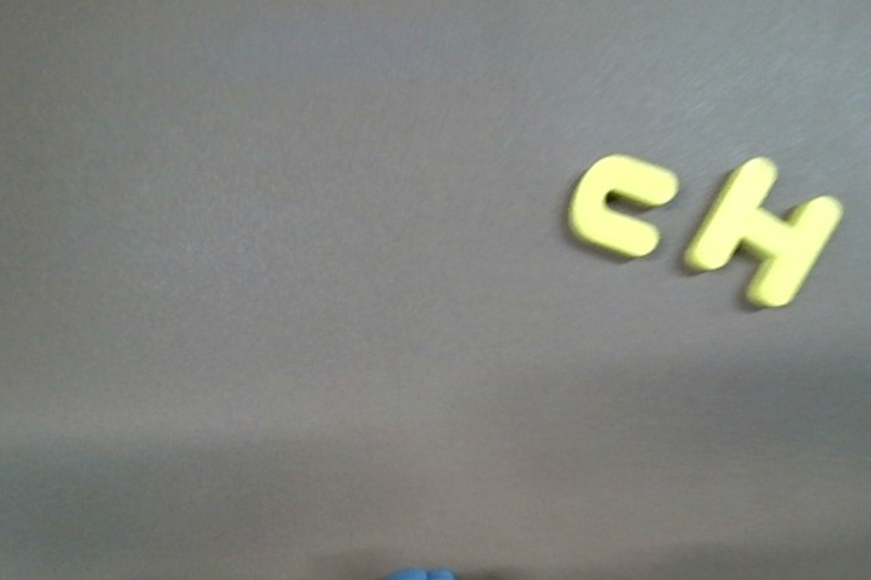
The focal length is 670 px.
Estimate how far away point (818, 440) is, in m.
0.191
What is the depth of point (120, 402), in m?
0.192
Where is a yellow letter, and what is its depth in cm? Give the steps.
Location: (790, 246)
Endpoints: (715, 205), (814, 262)
Apparent size = √((814 - 715)² + (262 - 205)²) = 114 px
Physical size ≈ 3.1 cm
Distance from the camera = focal length × physical size / apparent size = 670 × 3.1 / 114 = 18.2 cm
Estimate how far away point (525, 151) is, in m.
0.184
